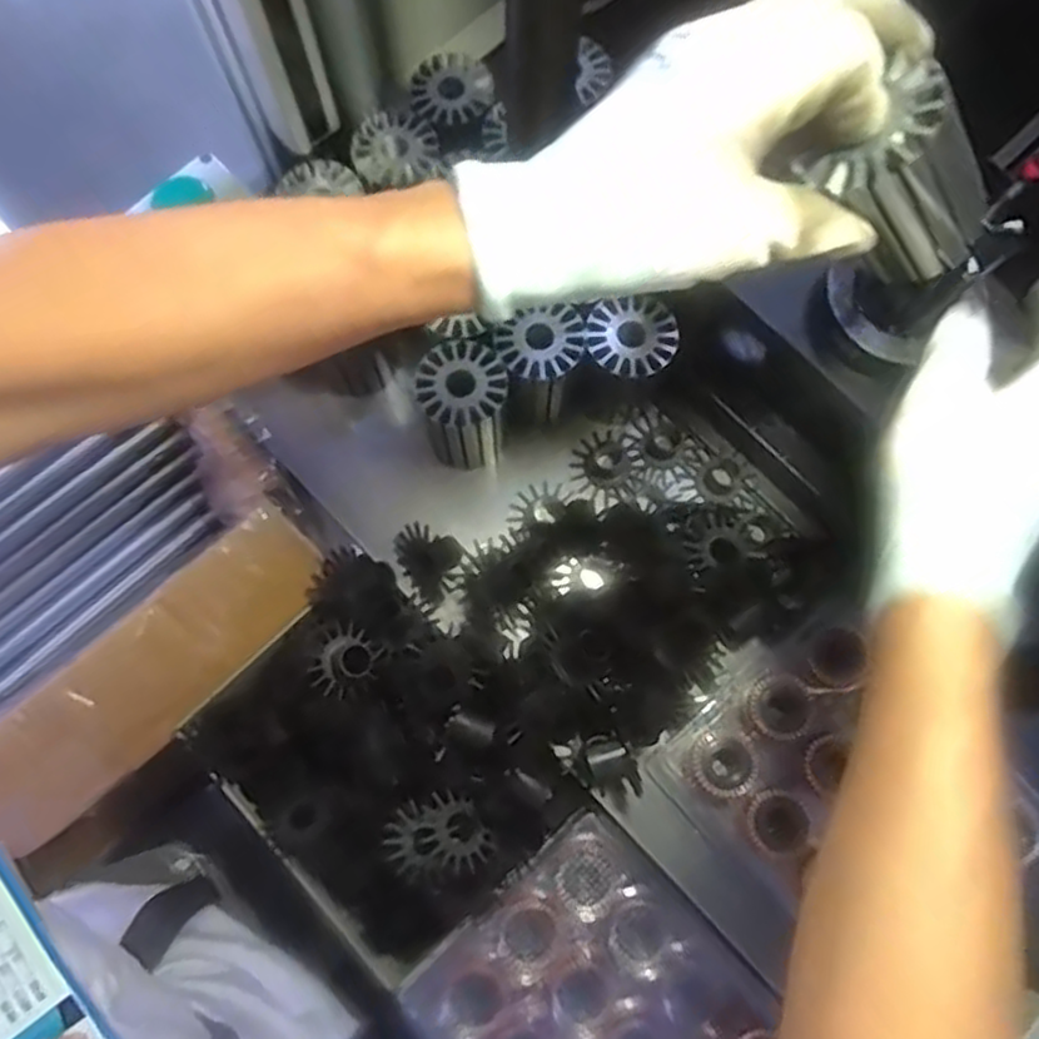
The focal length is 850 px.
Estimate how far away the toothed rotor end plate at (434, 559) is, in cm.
52.5
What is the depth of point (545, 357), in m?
0.495
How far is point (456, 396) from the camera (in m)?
0.490
